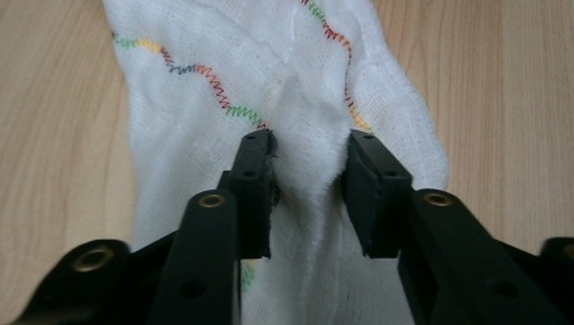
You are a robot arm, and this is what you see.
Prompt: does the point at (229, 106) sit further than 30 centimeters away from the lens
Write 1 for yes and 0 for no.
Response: 0

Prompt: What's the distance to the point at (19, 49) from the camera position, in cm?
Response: 14.6 centimeters

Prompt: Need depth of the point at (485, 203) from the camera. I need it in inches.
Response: 4.5 inches

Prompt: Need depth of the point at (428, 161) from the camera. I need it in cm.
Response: 10.6 centimeters

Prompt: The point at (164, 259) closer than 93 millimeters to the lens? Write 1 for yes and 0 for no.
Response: 1

